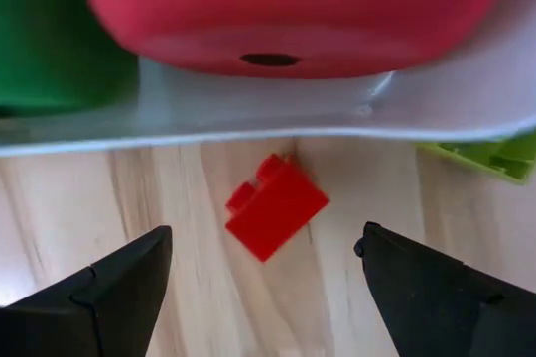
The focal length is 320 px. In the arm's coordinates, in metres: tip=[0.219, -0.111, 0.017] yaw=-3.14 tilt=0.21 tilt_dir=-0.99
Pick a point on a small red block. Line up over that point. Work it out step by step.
Small red block: pixel (278, 204)
Spot straight below the gripper: (265, 233)
Gap right in the image ≈ 0.005 m
Gap up in the image ≈ 0.011 m
Image right, in the arm's axes = (cos(yaw), sin(yaw)) = (cos(-3.14), sin(-3.14)) = (-1.000, -0.002)
Image up, in the arm's axes = (-sin(yaw), cos(yaw)) = (0.002, -1.000)
Move = gap right * image right + gap up * image up = 0.005 * (-1.000, -0.002) + 0.011 * (0.002, -1.000) = (-0.005, -0.011) m
New position = tip + move = (0.219, -0.111) + (-0.005, -0.011) = (0.214, -0.122) m
Length of the move = sqrt((-0.005)^2 + (-0.011)^2) = 0.012 m
Already lined up (within 0.02 m)? 0.012 < 0.02, so yes
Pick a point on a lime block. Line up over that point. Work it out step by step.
Lime block: pixel (500, 159)
Spot straight below the gripper: (265, 233)
Gap right in the image ≈ 0.080 m
Gap up in the image ≈ 0.027 m
Image right, in the arm's axes = (cos(yaw), sin(yaw)) = (cos(-3.14), sin(-3.14)) = (-1.000, -0.002)
Image up, in the arm's axes = (-sin(yaw), cos(yaw)) = (0.002, -1.000)
Move = gap right * image right + gap up * image up = 0.080 * (-1.000, -0.002) + 0.027 * (0.002, -1.000) = (-0.080, -0.027) m
New position = tip + move = (0.219, -0.111) + (-0.080, -0.027) = (0.139, -0.138) m
Length of the move = sqrt((-0.080)^2 + (-0.027)^2) = 0.084 m
Already lined up (within 0.02 m)? 0.084 >= 0.02, so no
